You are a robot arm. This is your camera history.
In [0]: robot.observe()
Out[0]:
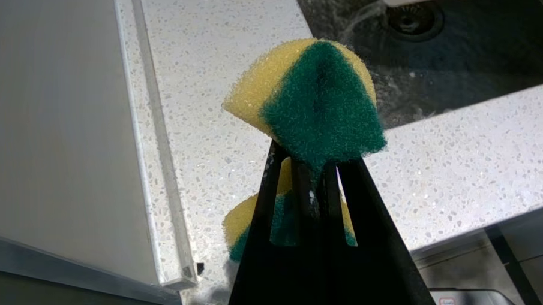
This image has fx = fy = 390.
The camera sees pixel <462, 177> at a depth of 30.7 cm.
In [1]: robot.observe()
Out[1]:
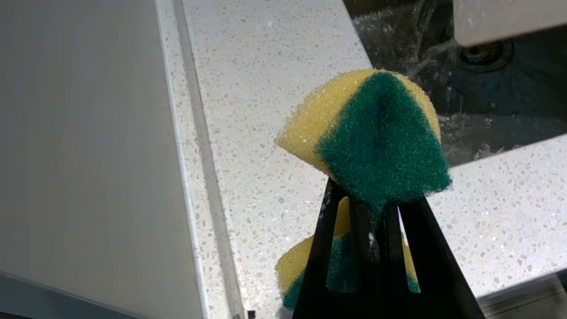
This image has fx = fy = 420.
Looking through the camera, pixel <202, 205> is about 32.2 cm away.
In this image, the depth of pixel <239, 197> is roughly 32.9 cm.
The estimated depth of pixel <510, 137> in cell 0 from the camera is 32.0 cm.
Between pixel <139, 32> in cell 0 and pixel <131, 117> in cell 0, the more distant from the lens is pixel <139, 32> in cell 0.
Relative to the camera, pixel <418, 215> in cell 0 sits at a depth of 29.6 cm.
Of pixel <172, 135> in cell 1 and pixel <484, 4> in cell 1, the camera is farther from pixel <484, 4> in cell 1.
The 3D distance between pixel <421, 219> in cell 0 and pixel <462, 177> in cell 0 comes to 5.0 cm.
